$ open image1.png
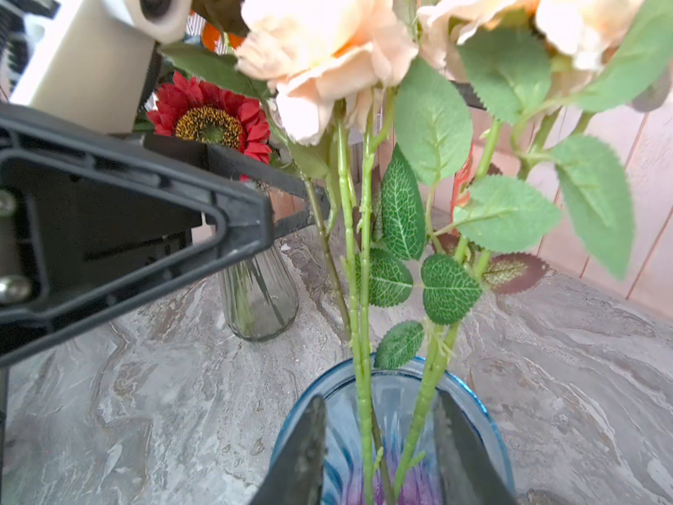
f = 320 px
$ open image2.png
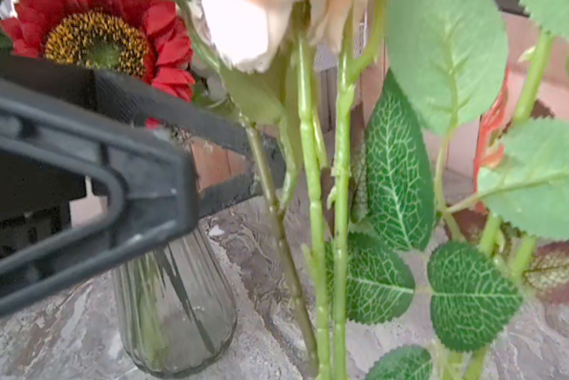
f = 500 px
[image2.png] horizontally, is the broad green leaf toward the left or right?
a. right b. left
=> a
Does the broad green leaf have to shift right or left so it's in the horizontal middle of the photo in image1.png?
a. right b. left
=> b
